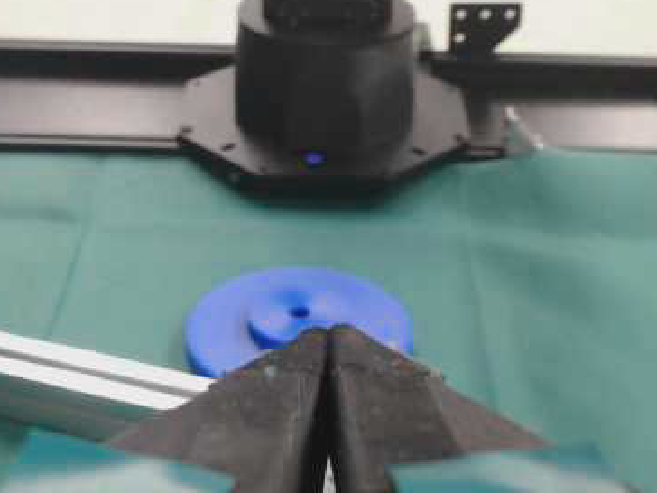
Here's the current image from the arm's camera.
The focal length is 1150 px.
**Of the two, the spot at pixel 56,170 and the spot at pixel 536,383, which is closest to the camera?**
the spot at pixel 536,383

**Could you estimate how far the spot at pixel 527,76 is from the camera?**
84.0 cm

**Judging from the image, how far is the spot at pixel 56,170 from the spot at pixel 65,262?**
9.9 cm

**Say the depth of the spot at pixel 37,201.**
65.4 cm

